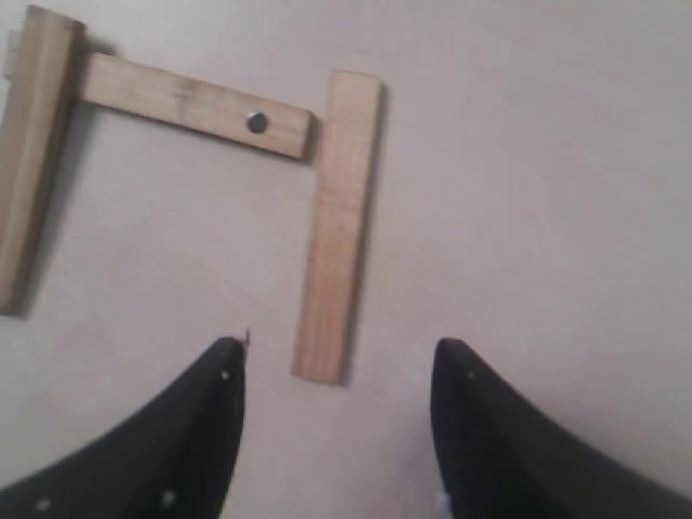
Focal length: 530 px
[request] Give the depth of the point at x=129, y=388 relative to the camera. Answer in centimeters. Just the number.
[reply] 20.5
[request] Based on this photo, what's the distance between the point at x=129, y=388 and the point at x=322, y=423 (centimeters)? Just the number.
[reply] 7.5
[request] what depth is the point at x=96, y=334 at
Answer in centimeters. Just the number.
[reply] 20.5
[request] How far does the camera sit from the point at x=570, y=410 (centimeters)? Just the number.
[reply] 19.8
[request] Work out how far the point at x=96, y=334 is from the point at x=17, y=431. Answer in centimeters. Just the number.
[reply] 5.0
